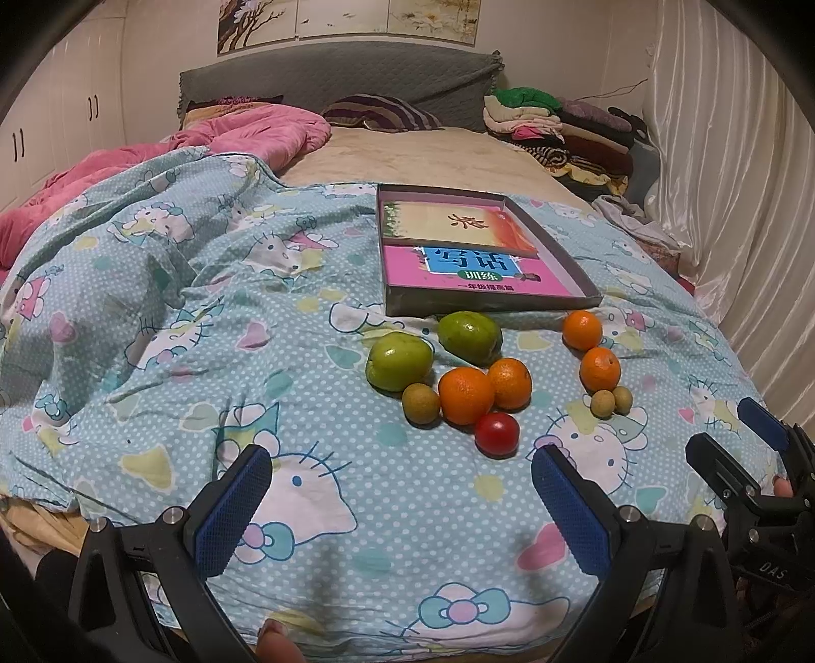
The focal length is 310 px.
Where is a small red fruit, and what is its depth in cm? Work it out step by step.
Pixel: (496, 429)
Edge pixels: (497, 412), (497, 458)
Size in the image = 458 − 412 = 46 px
Physical size ≈ 3.0 cm
Depth = focal length × physical size ÷ size in the image = 310 × 3.0 ÷ 46 = 20.2 cm
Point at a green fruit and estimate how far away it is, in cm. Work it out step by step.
Pixel: (400, 360)
Edge pixels: (369, 354), (428, 371)
Size in the image = √((428 − 369)² + (371 − 354)²) = 61 px
Physical size ≈ 4.2 cm
Depth = focal length × physical size ÷ size in the image = 310 × 4.2 ÷ 61 = 21.3 cm
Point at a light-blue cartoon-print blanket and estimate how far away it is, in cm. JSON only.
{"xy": [196, 311], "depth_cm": 27.0}
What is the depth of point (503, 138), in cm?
140.6
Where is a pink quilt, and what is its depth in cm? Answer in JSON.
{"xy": [275, 132], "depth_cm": 67.0}
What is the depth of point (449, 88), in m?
1.409
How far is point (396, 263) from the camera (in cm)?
32.9
